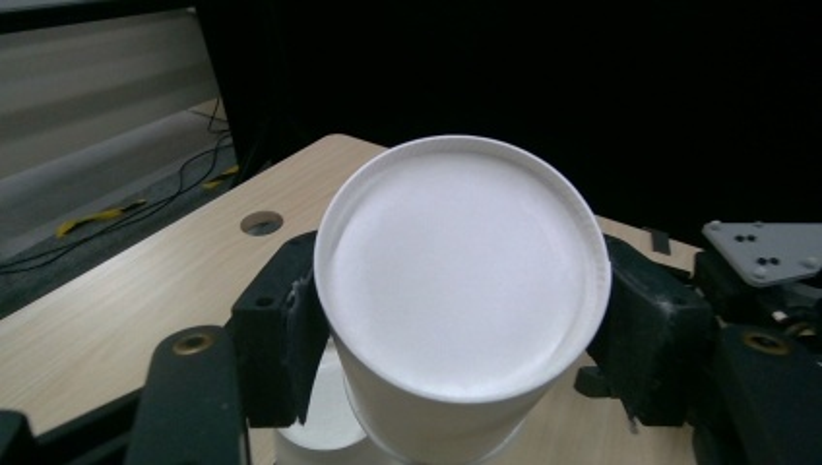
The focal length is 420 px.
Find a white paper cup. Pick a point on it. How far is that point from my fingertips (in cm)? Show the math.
Where the fingertips would meet: at (447, 261), depth ≈ 11.4 cm
White paper cup: at (464, 266), depth ≈ 8.5 cm
Ahead = object depth − fingertip depth = 8.5 − 11.4 = -2.9 cm
Right of the fingertips ≈ 0.1 cm
Down from the fingertips ≈ -0.1 cm
Total distance = √(ahead² + right² + down²) = √((-2.9)² + 0.1² + (-0.1)²) = 2.9 cm
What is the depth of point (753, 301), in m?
0.245
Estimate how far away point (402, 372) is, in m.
0.076
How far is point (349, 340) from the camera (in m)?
0.077
